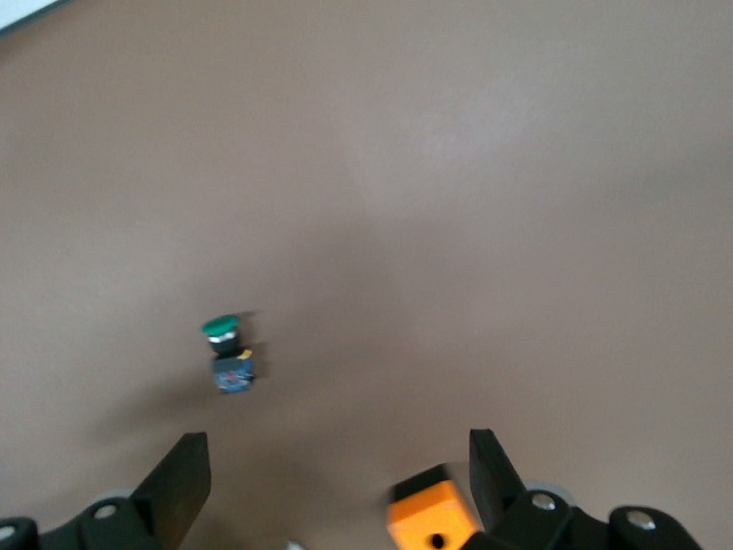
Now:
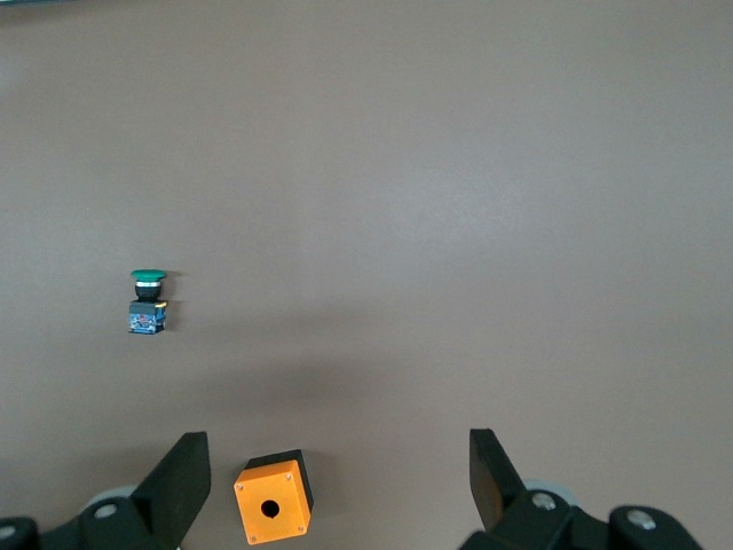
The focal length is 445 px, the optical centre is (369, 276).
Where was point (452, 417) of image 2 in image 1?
[611, 386]
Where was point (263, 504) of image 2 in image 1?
[428, 539]
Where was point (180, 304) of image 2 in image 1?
[264, 345]
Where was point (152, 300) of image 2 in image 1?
[234, 353]
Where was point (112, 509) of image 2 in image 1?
on the gripper
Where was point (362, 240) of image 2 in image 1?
[453, 213]
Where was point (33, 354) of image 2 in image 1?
[129, 439]
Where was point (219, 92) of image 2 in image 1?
[229, 85]
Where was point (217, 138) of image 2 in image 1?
[244, 143]
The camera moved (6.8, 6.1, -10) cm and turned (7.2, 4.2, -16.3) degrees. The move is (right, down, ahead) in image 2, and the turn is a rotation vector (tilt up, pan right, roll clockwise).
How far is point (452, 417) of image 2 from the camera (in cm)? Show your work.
Match in image 1: (611, 386)
Lens distortion: small
Without the rotation = (611, 386) rotated by (-7.2, -4.2, 16.3) degrees = (533, 503)
Disparity in y = 503 − 417 = 86 px
Pixels from centre = 503 − 276 = 227 px
Depth = (focal length × move down − pixels from centre × move ahead) ÷ disparity = (445 × 6.1 − 227 × (-10)) ÷ 86 = (2714.5 − (-2270)) ÷ 86 = 4984.5 ÷ 86 = 58.0 cm
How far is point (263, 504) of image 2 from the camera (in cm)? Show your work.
Match in image 1: (428, 539)
Lens distortion: small
Without the rotation = (428, 539) rotated by (-7.2, -4.2, 16.3) degrees = (308, 622)
Disparity in y = 622 − 504 = 118 px
Pixels from centre = 622 − 276 = 346 px
Depth = (focal length × move down − pixels from centre × move ahead) ÷ disparity = (445 × 6.1 − 346 × (-10)) ÷ 118 = (2714.5 − (-3460)) ÷ 118 = 6174.5 ÷ 118 = 52.3 cm
